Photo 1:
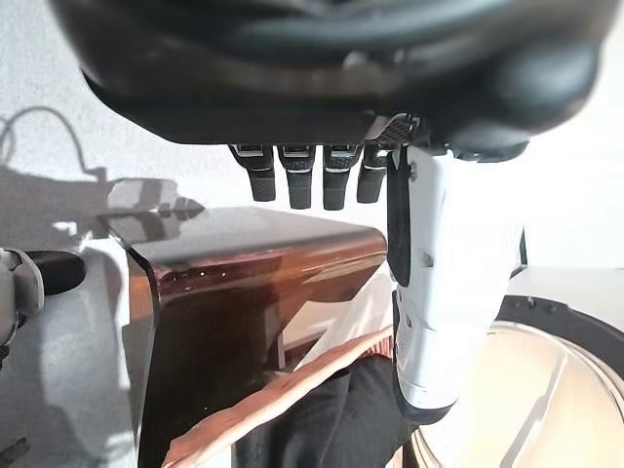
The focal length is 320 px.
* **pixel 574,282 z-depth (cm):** 120
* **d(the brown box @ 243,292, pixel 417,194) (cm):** 23
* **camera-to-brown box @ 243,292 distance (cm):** 27
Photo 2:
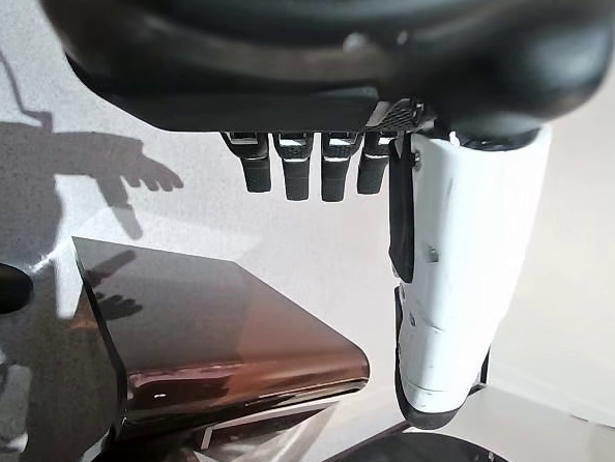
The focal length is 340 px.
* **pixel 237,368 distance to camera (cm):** 27
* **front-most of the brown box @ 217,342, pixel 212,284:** brown box @ 217,342
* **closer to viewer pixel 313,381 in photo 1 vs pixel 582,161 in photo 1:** pixel 313,381 in photo 1
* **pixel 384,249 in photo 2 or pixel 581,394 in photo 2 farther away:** pixel 581,394 in photo 2
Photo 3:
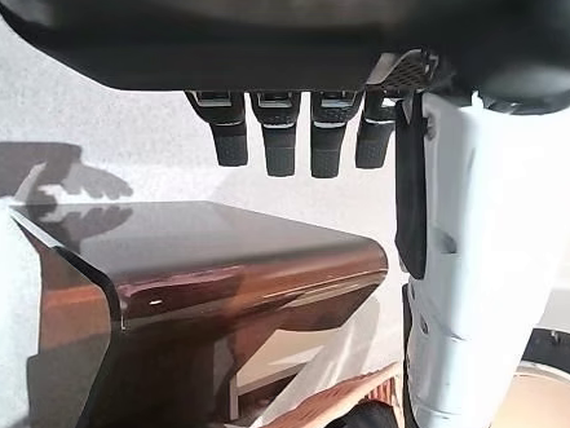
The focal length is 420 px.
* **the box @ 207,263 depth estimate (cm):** 29
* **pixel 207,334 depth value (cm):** 29
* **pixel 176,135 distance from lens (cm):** 60
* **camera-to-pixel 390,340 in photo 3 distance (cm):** 93
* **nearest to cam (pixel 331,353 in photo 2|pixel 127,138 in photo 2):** pixel 331,353 in photo 2
